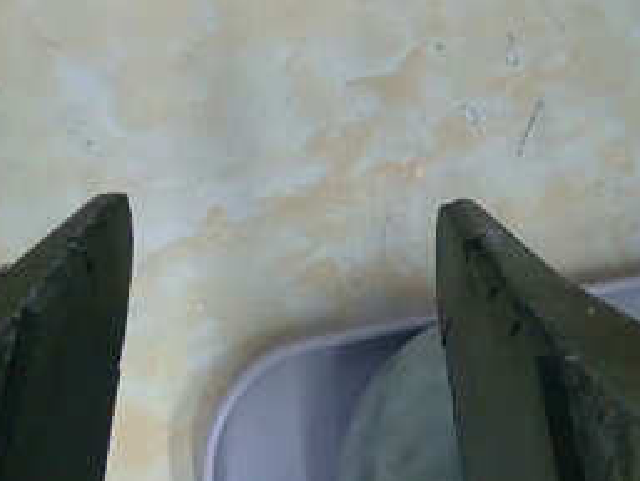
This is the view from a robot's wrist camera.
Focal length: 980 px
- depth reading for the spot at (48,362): 10.1 cm
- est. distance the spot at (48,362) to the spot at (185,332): 18.4 cm
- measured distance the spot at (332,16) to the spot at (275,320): 9.2 cm
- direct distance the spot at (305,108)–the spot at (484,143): 6.0 cm
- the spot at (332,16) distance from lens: 29.0 cm
